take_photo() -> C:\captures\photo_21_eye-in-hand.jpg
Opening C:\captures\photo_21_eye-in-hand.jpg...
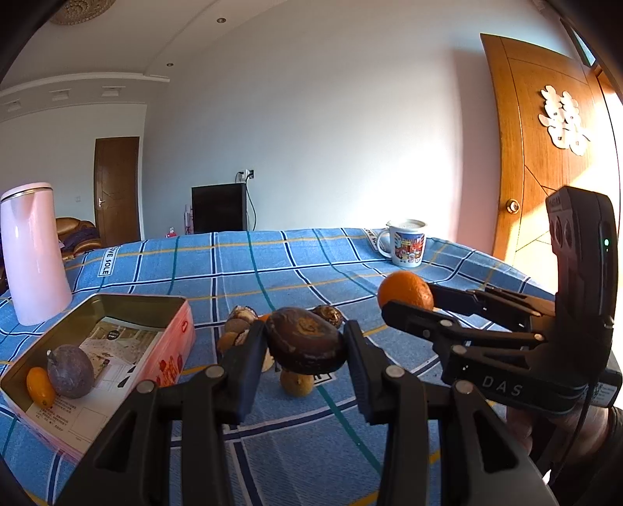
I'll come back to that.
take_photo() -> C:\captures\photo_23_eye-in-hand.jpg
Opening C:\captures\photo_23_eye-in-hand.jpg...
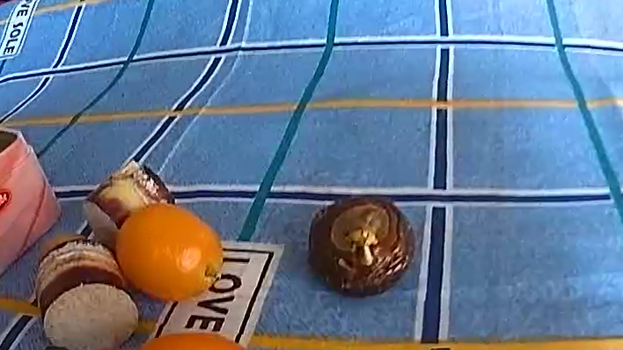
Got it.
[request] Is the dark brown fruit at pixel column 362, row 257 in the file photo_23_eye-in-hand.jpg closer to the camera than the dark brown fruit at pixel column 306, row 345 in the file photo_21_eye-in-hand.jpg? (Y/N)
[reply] N
